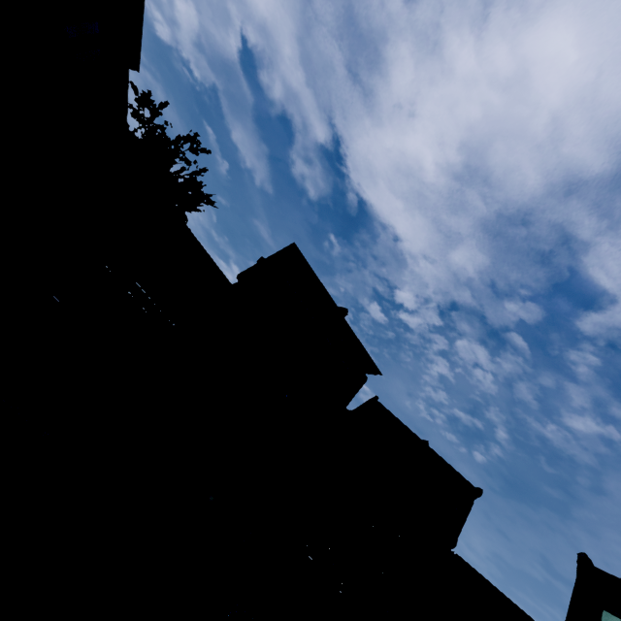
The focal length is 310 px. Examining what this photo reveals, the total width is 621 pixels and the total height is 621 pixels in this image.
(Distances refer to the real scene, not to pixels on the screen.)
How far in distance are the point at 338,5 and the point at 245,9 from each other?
78.3 feet

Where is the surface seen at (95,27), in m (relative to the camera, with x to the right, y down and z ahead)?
(-11.41, -15.02, 16.48)

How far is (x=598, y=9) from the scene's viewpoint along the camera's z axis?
76.5 meters

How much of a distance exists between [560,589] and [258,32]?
157232 mm

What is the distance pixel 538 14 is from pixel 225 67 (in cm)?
8097

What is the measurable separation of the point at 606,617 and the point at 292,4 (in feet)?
378

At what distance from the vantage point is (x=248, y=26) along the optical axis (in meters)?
78.2

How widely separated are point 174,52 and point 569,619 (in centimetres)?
11099

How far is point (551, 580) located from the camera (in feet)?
251

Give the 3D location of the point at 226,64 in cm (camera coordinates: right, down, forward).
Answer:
(-2151, -6303, 7956)

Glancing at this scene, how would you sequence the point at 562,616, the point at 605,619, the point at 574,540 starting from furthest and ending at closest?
1. the point at 574,540
2. the point at 562,616
3. the point at 605,619

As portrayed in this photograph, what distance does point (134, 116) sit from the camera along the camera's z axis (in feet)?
34.2

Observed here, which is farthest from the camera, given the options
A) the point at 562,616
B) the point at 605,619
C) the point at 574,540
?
the point at 574,540

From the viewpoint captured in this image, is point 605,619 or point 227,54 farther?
point 227,54

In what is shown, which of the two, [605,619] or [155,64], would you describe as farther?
[155,64]

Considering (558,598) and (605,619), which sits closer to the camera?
(605,619)

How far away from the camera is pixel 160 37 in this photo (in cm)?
7356

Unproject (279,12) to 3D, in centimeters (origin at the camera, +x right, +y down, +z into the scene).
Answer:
(-772, -7537, 7844)

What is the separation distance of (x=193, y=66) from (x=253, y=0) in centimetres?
2166

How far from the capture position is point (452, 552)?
21547 mm

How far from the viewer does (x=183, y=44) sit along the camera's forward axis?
75500 mm

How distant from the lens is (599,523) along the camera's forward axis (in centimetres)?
7875

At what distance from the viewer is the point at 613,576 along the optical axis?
1997 centimetres
